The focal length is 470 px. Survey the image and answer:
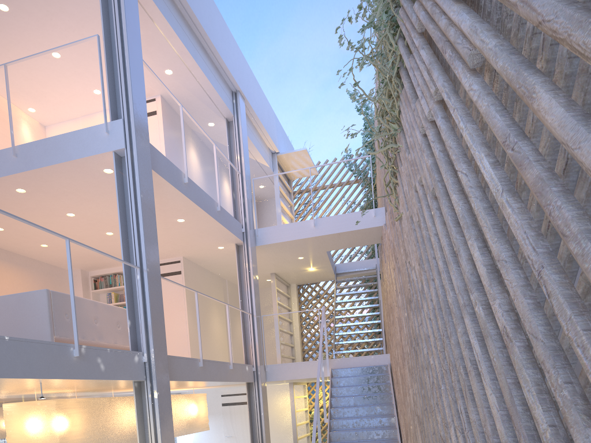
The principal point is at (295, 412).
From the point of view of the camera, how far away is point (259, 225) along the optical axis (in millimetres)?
6449

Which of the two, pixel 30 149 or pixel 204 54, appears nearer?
pixel 30 149

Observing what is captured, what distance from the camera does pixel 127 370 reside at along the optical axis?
2604mm

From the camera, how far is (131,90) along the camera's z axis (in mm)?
2685

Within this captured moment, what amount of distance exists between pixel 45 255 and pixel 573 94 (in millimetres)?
4824

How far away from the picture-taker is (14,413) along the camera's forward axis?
10.6 ft

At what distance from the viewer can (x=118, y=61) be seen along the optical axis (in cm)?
270

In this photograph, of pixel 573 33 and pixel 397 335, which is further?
pixel 397 335

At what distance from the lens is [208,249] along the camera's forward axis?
4641mm

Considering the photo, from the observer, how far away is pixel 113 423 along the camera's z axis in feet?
12.2

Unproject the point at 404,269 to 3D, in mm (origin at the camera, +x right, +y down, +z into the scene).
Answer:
(551, -723, 2406)

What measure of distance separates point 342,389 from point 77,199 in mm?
2466

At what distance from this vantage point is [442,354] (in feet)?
4.69

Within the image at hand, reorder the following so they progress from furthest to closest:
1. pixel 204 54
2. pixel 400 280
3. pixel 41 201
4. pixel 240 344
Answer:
pixel 240 344 > pixel 204 54 > pixel 41 201 > pixel 400 280

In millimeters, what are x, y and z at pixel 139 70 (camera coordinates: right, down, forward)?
(-912, -2001, 2775)

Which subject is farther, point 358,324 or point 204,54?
point 358,324

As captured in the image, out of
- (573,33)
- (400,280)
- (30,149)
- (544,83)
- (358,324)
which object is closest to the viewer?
(573,33)

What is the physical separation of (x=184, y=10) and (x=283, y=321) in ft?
10.6

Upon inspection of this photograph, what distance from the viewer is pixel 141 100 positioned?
9.10ft

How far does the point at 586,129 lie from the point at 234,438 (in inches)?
251

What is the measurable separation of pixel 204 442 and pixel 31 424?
12.1 ft

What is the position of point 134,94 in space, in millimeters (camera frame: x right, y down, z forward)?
(-918, -1817, 2712)

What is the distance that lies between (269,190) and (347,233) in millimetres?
2180
